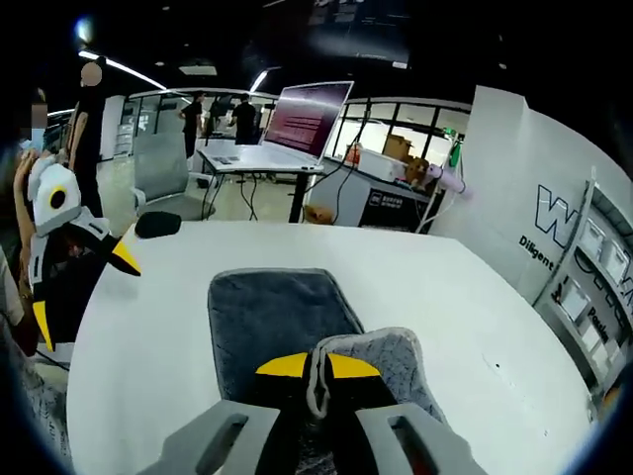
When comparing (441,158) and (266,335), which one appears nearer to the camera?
(266,335)

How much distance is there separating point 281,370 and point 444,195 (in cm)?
263.9

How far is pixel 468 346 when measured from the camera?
26.5cm

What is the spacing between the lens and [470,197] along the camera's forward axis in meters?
1.825

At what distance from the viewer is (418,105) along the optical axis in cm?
283.8

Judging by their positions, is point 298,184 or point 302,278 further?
point 298,184

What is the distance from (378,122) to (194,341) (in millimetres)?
5090

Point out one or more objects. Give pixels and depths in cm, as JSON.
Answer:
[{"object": "towel", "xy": [282, 317], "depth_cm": 22.1}, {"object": "tabletop", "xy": [148, 336], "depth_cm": 15.9}]

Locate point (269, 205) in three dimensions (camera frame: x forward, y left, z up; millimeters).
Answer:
(2786, 666, 695)

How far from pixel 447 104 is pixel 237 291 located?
3.896 meters

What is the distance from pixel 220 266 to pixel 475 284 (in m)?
0.652

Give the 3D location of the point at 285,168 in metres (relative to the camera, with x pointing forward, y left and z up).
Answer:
(0.428, 0.071, 0.191)

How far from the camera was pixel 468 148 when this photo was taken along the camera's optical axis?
171.8 centimetres

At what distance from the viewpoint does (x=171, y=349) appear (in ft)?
0.529

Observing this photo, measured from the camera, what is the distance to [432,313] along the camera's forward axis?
0.327 meters

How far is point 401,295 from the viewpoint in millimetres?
352

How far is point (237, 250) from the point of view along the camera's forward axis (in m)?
0.340

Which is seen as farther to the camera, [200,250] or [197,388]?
[200,250]
